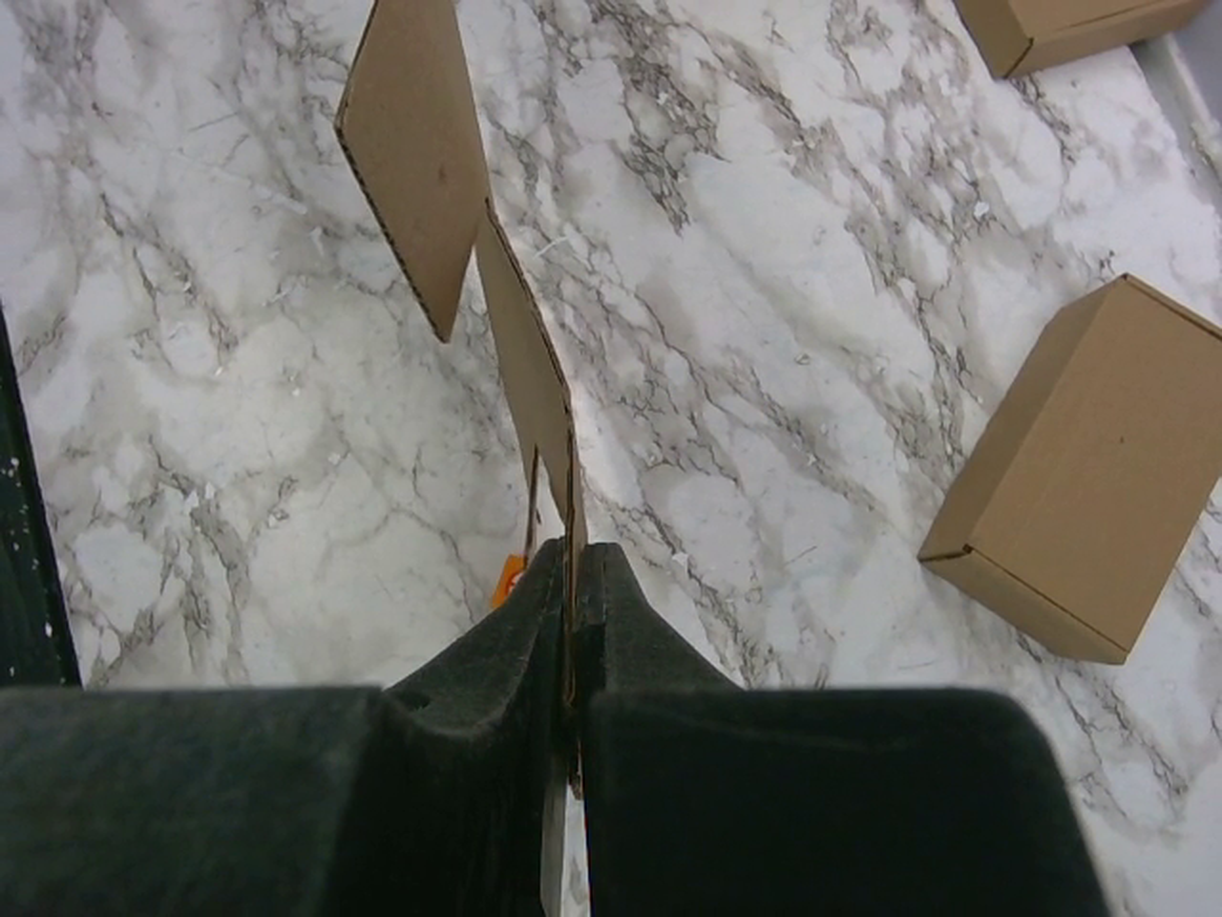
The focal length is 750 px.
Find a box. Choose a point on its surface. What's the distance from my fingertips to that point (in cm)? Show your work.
Where the fingertips would meet: pixel (580, 554), depth ≈ 14.9 cm
Box: pixel (1062, 526), depth ≈ 36.4 cm
Ahead = object depth − fingertip depth = 36.4 − 14.9 = 21.5 cm
Right of the fingertips ≈ 22.6 cm
Down from the fingertips ≈ 1.3 cm
Total distance = √(ahead² + right² + down²) = √(21.5² + 22.6² + 1.3²) = 31.2 cm
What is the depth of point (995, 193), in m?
0.46
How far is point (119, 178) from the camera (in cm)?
43.3
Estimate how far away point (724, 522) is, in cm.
40.8
